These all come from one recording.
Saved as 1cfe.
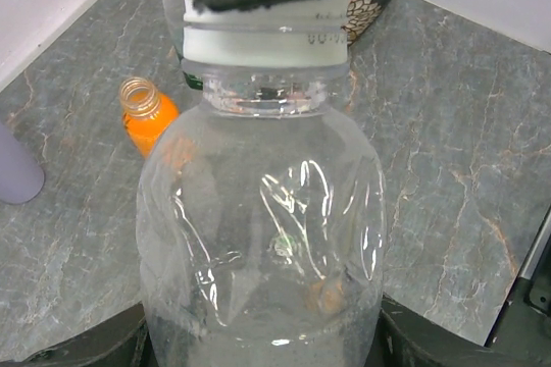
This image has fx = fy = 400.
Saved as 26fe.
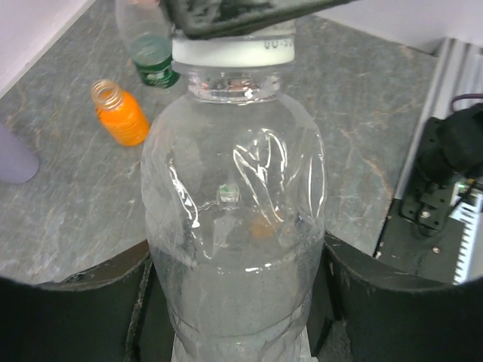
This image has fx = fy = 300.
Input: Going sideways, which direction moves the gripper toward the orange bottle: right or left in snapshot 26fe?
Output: Left
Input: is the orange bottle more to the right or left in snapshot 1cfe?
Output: Left
